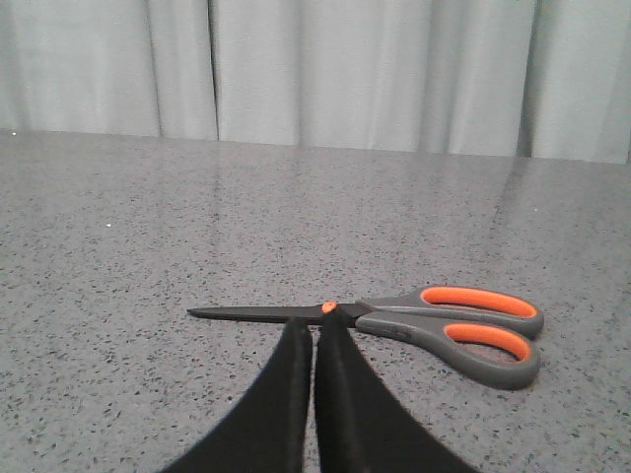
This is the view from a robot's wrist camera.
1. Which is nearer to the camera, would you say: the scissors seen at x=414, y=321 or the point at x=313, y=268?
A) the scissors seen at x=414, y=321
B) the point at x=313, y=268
A) the scissors seen at x=414, y=321
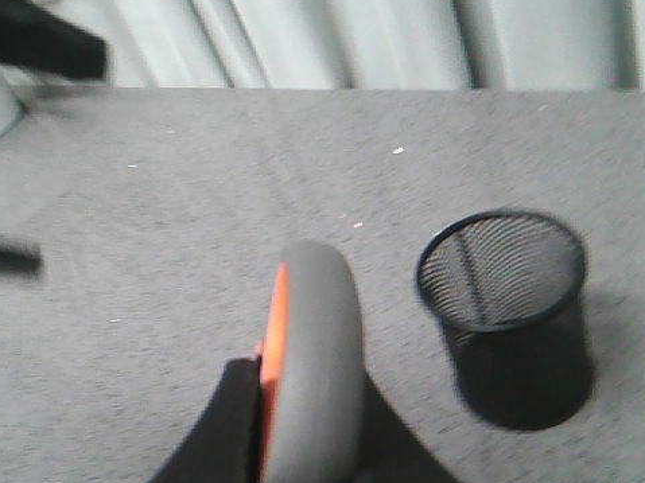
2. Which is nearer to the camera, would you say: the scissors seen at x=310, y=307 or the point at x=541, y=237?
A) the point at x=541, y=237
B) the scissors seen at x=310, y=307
B) the scissors seen at x=310, y=307
